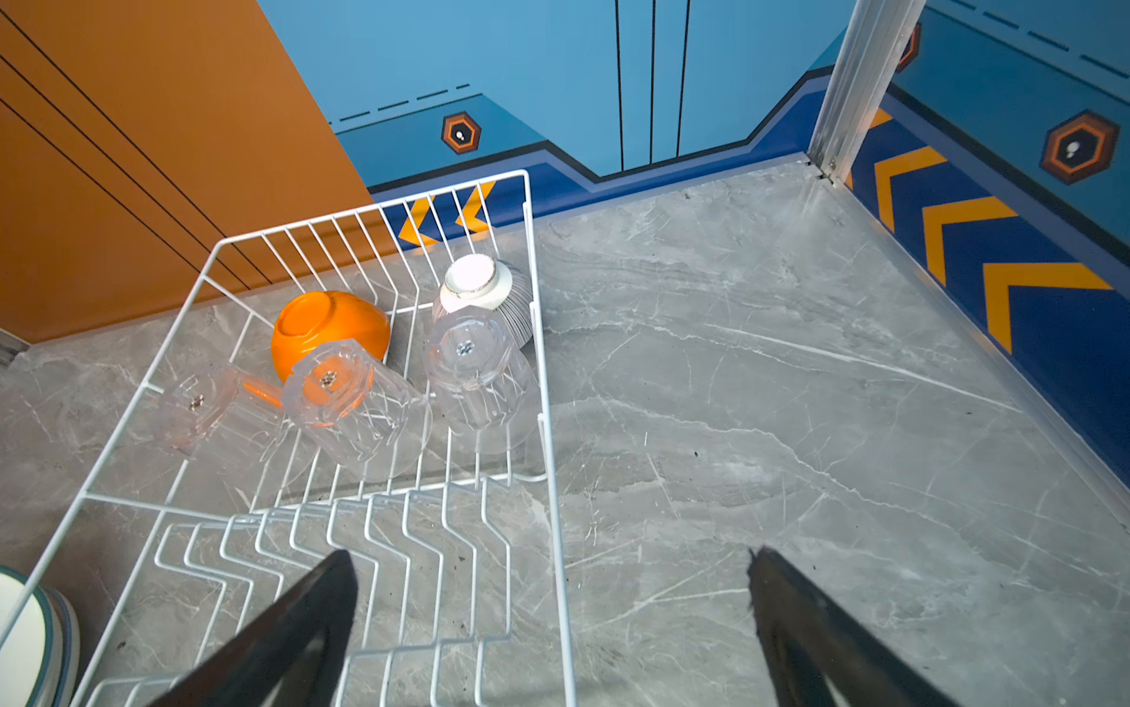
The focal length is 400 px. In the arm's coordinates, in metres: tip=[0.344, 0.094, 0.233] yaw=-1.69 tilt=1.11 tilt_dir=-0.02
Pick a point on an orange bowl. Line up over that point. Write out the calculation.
Orange bowl: at (323, 317)
Spot straight below the gripper: (611, 622)
Gap right in the image ~ -0.240 m
Gap up in the image ~ 0.223 m
Image right, in the arm's axes = (cos(yaw), sin(yaw)) = (cos(-1.69), sin(-1.69)) = (-0.119, -0.993)
Image up, in the arm's axes = (-sin(yaw), cos(yaw)) = (0.993, -0.119)
Move = gap right * image right + gap up * image up = -0.240 * (-0.119, -0.993) + 0.223 * (0.993, -0.119) = (0.250, 0.212) m
New position = tip + move = (0.344, 0.094) + (0.250, 0.212) = (0.594, 0.306) m
Length of the move = sqrt(0.250**2 + 0.212**2) = 0.328 m
Lined up before moving (within 0.02 m)? 0.328 >= 0.02, so no
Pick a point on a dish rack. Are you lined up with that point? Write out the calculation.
Dish rack: at (433, 531)
Spot straight below the gripper: (611, 622)
Gap right in the image ~ -0.140 m
Gap up in the image ~ 0.061 m
Image right, in the arm's axes = (cos(yaw), sin(yaw)) = (cos(-1.69), sin(-1.69)) = (-0.119, -0.993)
Image up, in the arm's axes = (-sin(yaw), cos(yaw)) = (0.993, -0.119)
Move = gap right * image right + gap up * image up = -0.140 * (-0.119, -0.993) + 0.061 * (0.993, -0.119) = (0.077, 0.132) m
New position = tip + move = (0.344, 0.094) + (0.077, 0.132) = (0.421, 0.226) m
Length of the move = sqrt(0.077**2 + 0.132**2) = 0.153 m
Lined up (within 0.02 m)? 0.153 >= 0.02, so no
